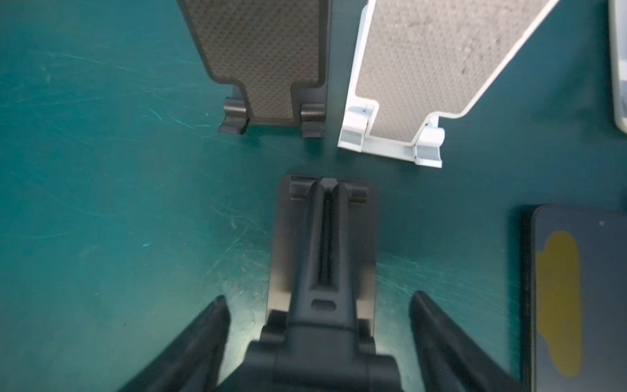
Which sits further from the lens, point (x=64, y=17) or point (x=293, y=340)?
Point (x=64, y=17).
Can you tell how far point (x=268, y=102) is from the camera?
137 mm.
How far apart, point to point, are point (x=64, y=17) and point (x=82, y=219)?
158 mm.
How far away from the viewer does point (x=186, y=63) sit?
174 mm.
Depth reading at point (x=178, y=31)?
178 mm.
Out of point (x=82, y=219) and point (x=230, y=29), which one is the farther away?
Point (x=82, y=219).
